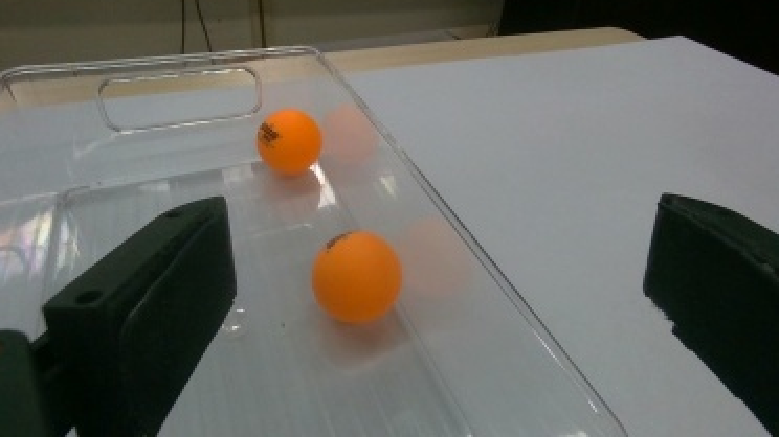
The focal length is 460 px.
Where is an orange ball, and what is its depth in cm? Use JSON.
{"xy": [359, 274], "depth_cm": 19.0}
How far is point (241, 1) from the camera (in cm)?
140.1
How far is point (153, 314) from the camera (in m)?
0.065
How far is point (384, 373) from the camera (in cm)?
19.7
